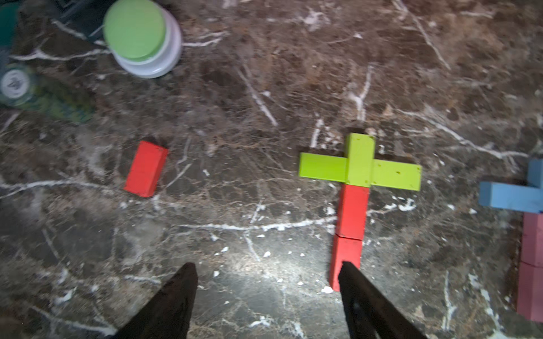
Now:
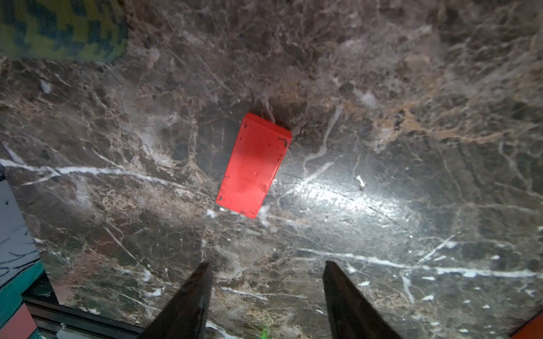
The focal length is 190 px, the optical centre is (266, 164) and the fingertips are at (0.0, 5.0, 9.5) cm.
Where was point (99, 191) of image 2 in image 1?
[50, 198]
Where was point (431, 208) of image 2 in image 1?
[244, 184]
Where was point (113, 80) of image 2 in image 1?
[81, 130]
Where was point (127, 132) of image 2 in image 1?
[81, 157]
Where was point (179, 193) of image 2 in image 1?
[104, 193]
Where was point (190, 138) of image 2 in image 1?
[116, 157]
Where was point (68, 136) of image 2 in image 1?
[43, 162]
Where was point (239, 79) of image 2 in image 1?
[144, 127]
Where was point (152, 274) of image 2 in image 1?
[68, 273]
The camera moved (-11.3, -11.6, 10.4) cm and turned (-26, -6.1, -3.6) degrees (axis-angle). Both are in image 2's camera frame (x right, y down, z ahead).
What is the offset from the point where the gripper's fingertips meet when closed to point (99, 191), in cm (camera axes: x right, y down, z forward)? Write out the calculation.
Same point in image 1: (50, 198)
Lens distortion: small
Corrected for the turn = (50, 198) rotated by (26, 6.1, 3.6) degrees = (86, 99)
Disparity in y = 99 − 191 = -92 px
Pixels from centre = 99 − 164 = -65 px
Depth = (focal length × move down − pixels from centre × move ahead) ÷ disparity = (190 × (-11.6) − (-65) × 10.4) ÷ (-92) = (-2204 − (-676)) ÷ (-92) = -1528 ÷ (-92) = 16.6 cm
Right of the camera ≈ -14.7 cm
Down from the camera ≈ 2.2 cm
From the fingertips = (right, down, depth) − fingertips = (-14.7, 2.2, 16.6) − (0.0, 5.0, 9.5) = (-14.7, -2.8, 7.1) cm
Would the fingertips close on that exact spot? no
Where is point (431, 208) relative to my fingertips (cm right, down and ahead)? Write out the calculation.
Same point in image 1: (244, 184)
Lens distortion: small
Corrected for the turn = (244, 184) rotated by (26, 6.1, 3.6) degrees = (266, 94)
Disparity in x = 266 − 431 = -165 px
Pixels from centre = 266 − 266 = 0 px
Depth = (focal length × move right − pixels from centre × move ahead) ÷ disparity = (190 × (-11.3) − 0 × 10.4) ÷ (-165) = (-2147 − 0) ÷ (-165) = -2147 ÷ (-165) = 13.0 cm
Right of the camera ≈ 11.3 cm
Down from the camera ≈ 2.8 cm
From the fingertips = (right, down, depth) − fingertips = (11.3, 2.8, 13.0) − (0.0, 5.0, 9.5) = (11.3, -2.2, 3.5) cm
Would the fingertips close on that exact spot? no
